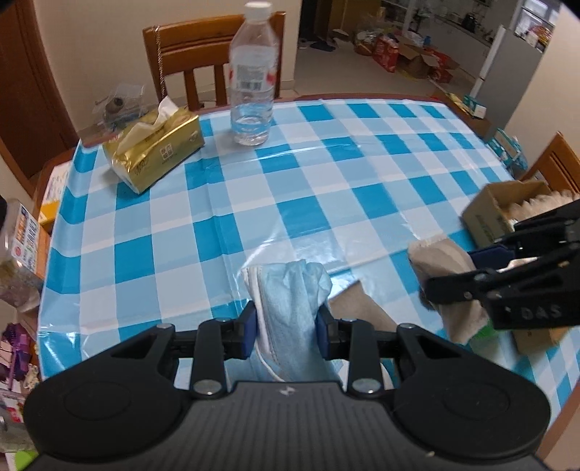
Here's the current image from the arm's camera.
Of the point at (75, 307) and the point at (121, 125), nearest the camera position is the point at (75, 307).
The distance between the lens and the point at (412, 234) is 34.3 cm.
The distance of the point at (412, 234) from the point at (500, 380) is about 32.1 cm.
